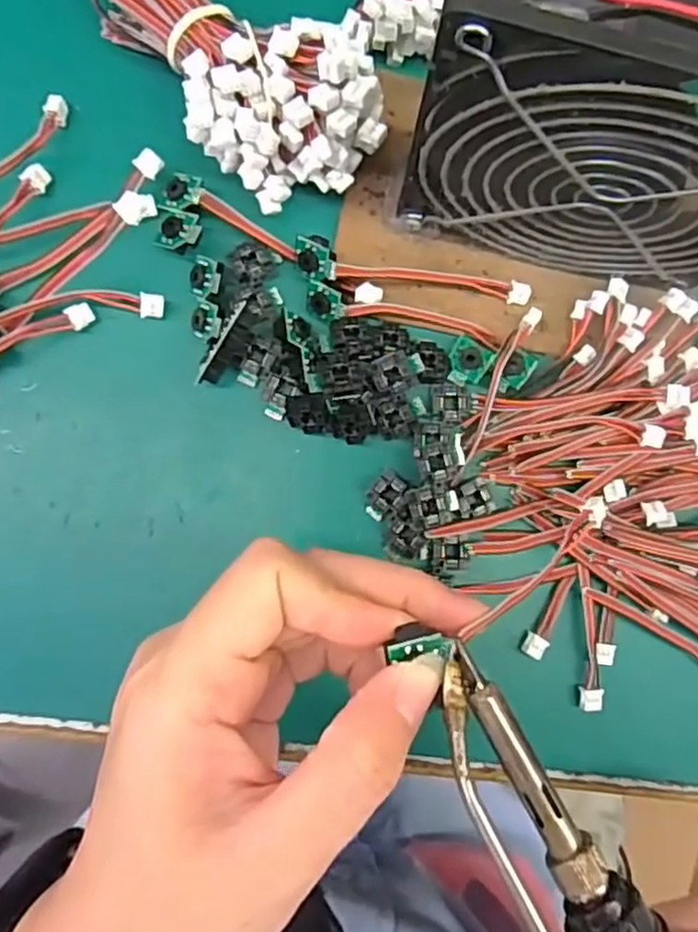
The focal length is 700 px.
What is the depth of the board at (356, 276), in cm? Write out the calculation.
Opposite edges: (294, 254), (525, 306)
Real size ≈ 8.7 cm
Size in pixels = √((525 - 294)² + (306 - 254)²) = 237 px
Distance from the camera = focal length · real size / size in pixels = 700 · 8.7 / 237 = 25.7 cm
